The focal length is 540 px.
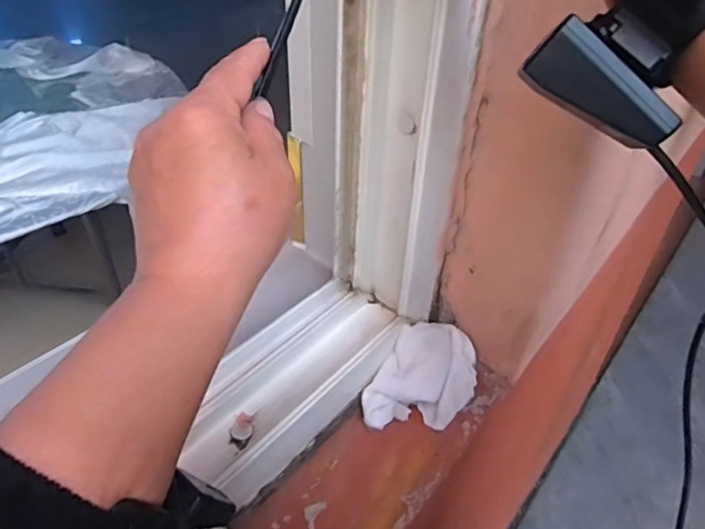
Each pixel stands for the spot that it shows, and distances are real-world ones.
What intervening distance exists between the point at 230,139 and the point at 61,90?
203.4 centimetres

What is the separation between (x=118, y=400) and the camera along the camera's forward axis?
18.3 centimetres

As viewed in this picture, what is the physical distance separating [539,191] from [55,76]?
6.974 feet

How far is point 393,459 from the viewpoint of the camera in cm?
44.2

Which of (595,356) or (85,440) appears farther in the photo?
(595,356)

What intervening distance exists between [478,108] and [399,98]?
5.9 cm

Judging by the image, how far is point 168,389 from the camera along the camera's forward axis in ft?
0.64

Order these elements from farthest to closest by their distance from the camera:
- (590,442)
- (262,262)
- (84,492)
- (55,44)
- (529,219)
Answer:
(55,44)
(590,442)
(529,219)
(262,262)
(84,492)

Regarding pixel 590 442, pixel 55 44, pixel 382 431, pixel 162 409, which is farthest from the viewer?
pixel 55 44

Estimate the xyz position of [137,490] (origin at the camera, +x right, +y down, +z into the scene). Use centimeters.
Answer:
(-7.3, 7.7, 18.7)

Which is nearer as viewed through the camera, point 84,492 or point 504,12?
point 84,492

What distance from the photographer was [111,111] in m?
1.69

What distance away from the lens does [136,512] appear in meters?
0.19

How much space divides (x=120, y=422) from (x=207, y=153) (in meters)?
0.10

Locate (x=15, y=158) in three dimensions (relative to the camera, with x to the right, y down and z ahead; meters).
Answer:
(-0.894, -0.283, 1.468)

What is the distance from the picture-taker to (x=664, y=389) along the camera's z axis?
6.199ft

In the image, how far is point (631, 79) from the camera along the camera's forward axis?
228 millimetres

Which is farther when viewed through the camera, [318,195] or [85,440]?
[318,195]

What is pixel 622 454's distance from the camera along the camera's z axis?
5.548 feet

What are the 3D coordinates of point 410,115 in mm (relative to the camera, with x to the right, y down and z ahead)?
(43, -110, 397)

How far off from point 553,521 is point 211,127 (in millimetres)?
1631

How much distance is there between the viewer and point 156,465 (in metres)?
0.19

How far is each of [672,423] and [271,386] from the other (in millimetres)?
1810
